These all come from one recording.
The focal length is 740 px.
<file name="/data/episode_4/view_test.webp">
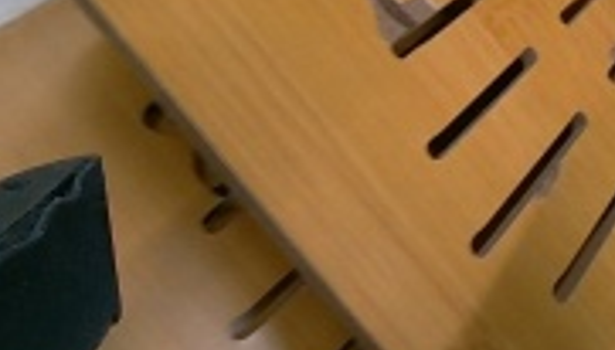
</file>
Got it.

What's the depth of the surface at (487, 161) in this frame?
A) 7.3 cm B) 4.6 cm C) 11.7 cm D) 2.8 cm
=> C
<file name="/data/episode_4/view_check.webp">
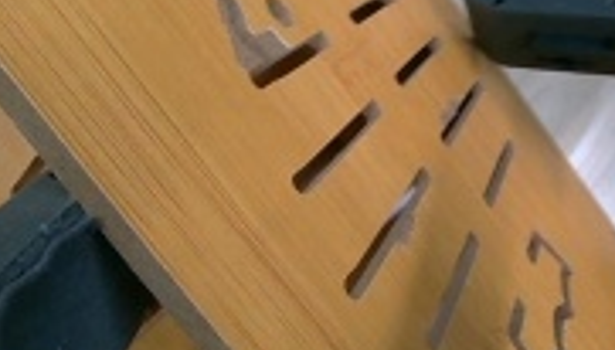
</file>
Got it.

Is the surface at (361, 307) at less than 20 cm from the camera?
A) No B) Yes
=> B
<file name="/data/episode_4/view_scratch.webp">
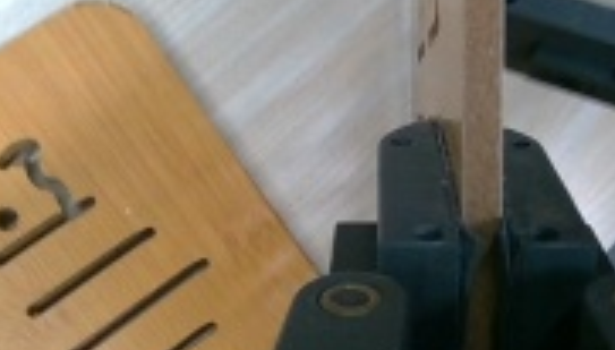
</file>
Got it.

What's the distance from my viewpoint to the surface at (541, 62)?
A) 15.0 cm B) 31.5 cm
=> A
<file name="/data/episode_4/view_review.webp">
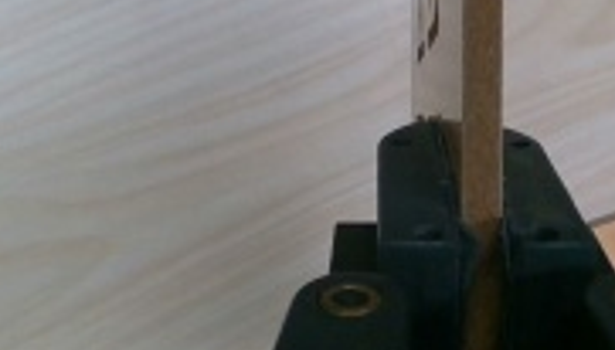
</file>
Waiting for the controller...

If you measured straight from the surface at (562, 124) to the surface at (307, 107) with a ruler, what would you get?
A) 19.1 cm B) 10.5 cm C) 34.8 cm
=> B
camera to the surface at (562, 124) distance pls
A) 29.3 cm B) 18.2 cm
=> A
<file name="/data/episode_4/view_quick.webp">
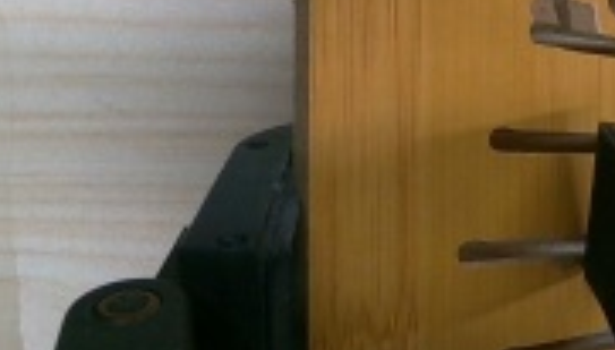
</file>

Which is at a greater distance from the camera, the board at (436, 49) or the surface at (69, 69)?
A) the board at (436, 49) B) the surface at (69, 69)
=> B
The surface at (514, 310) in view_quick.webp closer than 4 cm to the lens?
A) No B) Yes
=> A
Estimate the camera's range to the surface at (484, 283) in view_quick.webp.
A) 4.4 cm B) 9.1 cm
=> B
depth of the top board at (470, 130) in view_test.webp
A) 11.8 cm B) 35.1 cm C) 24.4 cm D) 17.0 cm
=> A
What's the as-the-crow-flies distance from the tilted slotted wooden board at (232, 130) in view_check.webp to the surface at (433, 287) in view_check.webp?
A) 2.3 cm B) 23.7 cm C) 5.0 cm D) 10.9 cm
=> C
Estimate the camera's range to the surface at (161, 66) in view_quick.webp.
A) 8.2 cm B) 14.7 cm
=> B
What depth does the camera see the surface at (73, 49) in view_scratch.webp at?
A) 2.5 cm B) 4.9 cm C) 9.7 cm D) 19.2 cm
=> D
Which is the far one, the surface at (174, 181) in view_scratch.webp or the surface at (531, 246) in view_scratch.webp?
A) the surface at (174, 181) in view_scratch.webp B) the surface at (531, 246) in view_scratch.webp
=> A
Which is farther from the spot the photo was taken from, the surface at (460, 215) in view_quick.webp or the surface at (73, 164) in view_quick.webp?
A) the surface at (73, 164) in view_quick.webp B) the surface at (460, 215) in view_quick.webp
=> A
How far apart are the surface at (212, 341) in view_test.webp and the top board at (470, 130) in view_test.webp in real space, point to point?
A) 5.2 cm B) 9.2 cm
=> A
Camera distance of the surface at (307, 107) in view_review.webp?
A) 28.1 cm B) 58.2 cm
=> A
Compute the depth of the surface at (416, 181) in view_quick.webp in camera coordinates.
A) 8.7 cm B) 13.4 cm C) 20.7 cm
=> A
